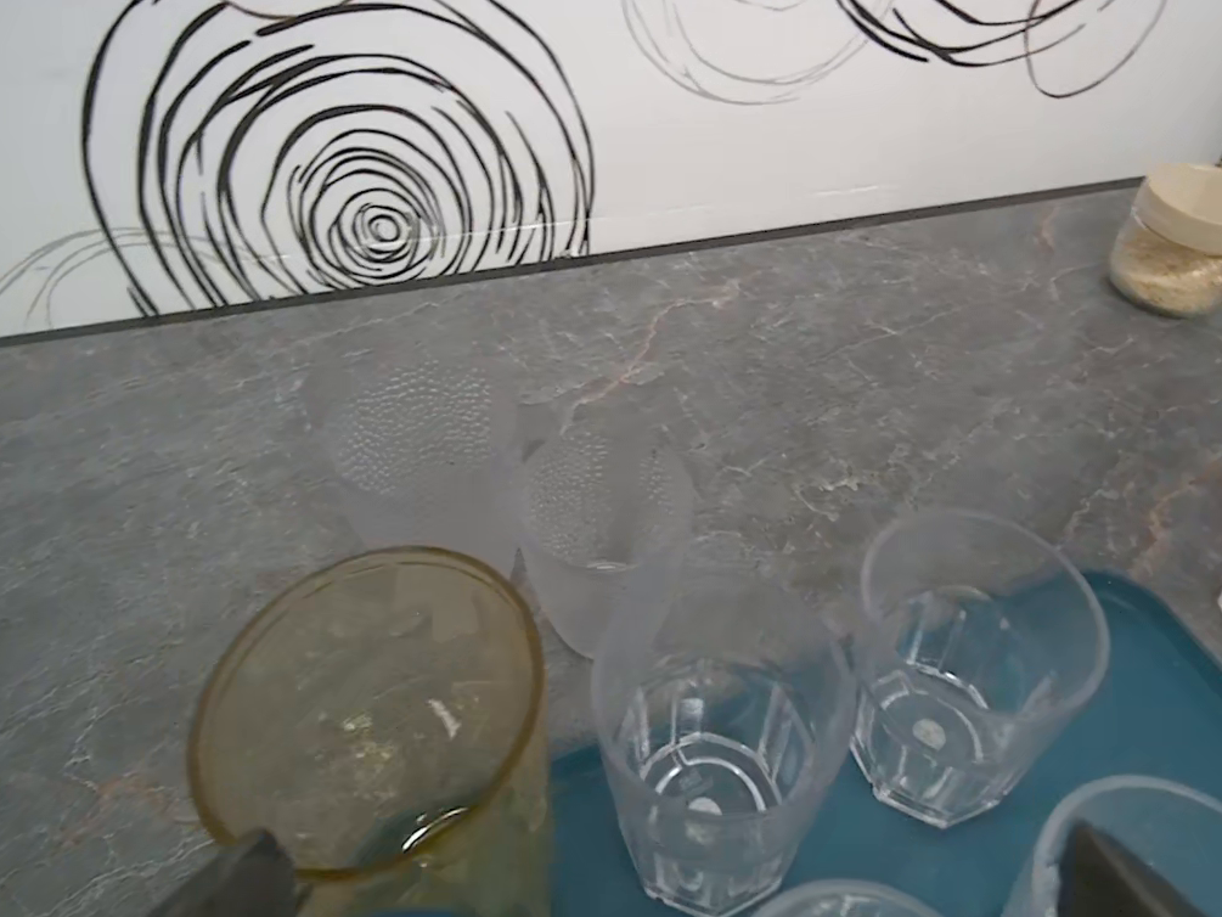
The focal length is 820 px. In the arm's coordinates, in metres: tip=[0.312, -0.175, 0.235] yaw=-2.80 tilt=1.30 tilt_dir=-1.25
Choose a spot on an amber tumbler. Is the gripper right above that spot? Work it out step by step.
Amber tumbler: at (315, 682)
Going straight down, the gripper lands: below the picture
Gap right in the picture ≈ -0.091 m
Gap up in the picture ≈ 0.085 m
Picture right, in the arm's axes = (cos(yaw), sin(yaw)) = (cos(-2.80), sin(-2.80)) = (-0.942, -0.335)
Picture up, in the arm's axes = (-sin(yaw), cos(yaw)) = (0.335, -0.942)
Move = gap right × picture right + gap up × picture up = -0.091 × (-0.942, -0.335) + 0.085 × (0.335, -0.942) = (0.114, -0.050) m
Target = tip + move = (0.312, -0.175) + (0.114, -0.050) = (0.426, -0.225) m
Distance to move = √(0.114² + (-0.050)²) = 0.124 m
Lined up (within 0.02 m)? 0.124 ≥ 0.02, so no
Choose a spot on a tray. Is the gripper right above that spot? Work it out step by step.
Tray: at (1175, 724)
Going straight down, the gripper lands: below the picture
Gap right in the picture ≈ 0.235 m
Gap up in the picture ≈ 0.138 m
Picture right, in the arm's axes = (cos(yaw), sin(yaw)) = (cos(-2.80), sin(-2.80)) = (-0.942, -0.335)
Picture up, in the arm's axes = (-sin(yaw), cos(yaw)) = (0.335, -0.942)
Move = gap right × picture right + gap up × picture up = 0.235 × (-0.942, -0.335) + 0.138 × (0.335, -0.942) = (-0.175, -0.209) m
Target = tip + move = (0.312, -0.175) + (-0.175, -0.209) = (0.137, -0.384) m
Distance to move = √((-0.175)² + (-0.209)²) = 0.273 m
Lined up (within 0.02 m)? 0.273 ≥ 0.02, so no
